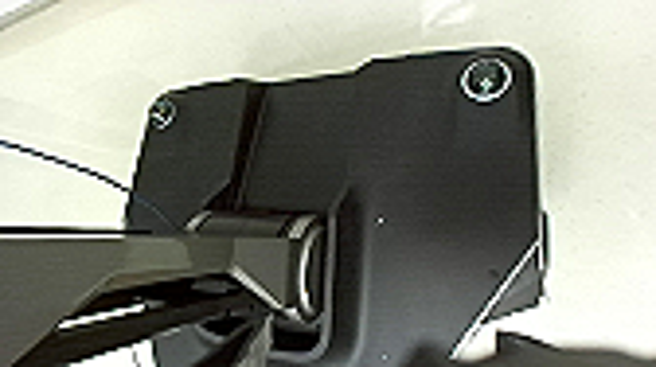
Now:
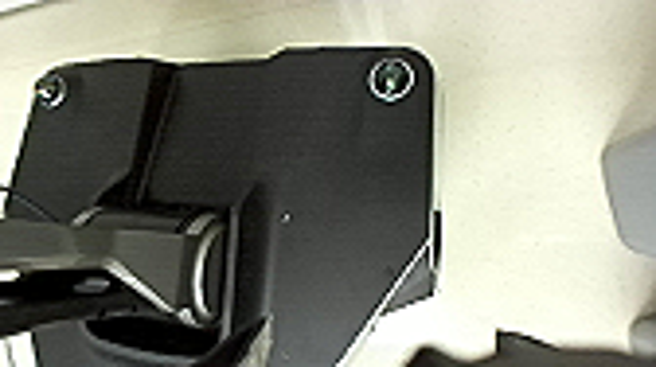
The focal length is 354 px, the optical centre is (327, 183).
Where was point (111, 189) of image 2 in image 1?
[216, 197]
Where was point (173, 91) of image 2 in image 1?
[266, 107]
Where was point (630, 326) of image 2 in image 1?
out of view
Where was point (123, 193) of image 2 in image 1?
[225, 199]
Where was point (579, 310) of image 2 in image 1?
out of view
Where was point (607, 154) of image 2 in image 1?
out of view
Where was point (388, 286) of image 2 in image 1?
[494, 290]
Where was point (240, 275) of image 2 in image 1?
[338, 276]
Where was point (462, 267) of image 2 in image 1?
[565, 280]
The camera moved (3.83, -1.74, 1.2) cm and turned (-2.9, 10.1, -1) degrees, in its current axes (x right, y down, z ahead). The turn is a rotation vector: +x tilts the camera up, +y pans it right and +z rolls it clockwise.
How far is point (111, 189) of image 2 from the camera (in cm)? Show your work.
Same point in image 1: (216, 197)
Lens distortion: small
Corrected for the turn = (216, 197) rotated by (2.9, -10.1, 1) degrees = (143, 177)
Parallax in x = 143 − 111 = 32 px
Pixels from centre = 143 − 327 = -184 px
Depth = (focal length × move right − pixels from centre × move ahead) ÷ parallax = (354 × 3.83 − (-184) × 1.2) ÷ 32 = (1355.82 − (-220.8)) ÷ 32 = 1576.62 ÷ 32 = 49.3 cm
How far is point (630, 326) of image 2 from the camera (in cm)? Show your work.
Same point in image 1: out of view, so can't triangulate
Estimated depth ≈ 58.3 cm
